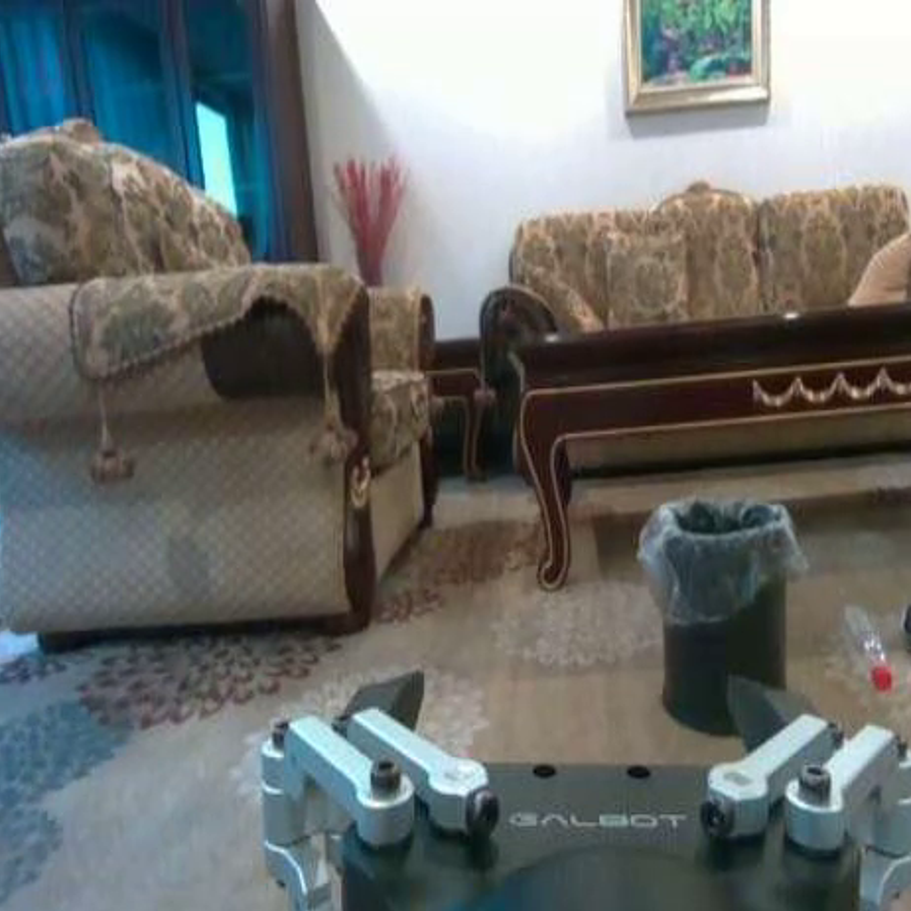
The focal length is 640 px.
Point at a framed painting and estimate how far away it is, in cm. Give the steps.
Pixel: (697, 54)
Endpoints: (626, 57), (768, 57)
Span in pixels = 768 - 626 = 142 px
Actual span ≈ 76.0 cm
Depth = focal length × actual span / span in pixels = 640 × 76.0 / 142 = 342.5 cm
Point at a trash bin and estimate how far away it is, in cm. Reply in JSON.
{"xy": [718, 560], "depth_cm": 101.9}
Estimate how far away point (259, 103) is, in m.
3.19
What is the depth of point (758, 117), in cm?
345.9
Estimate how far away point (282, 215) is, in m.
3.29
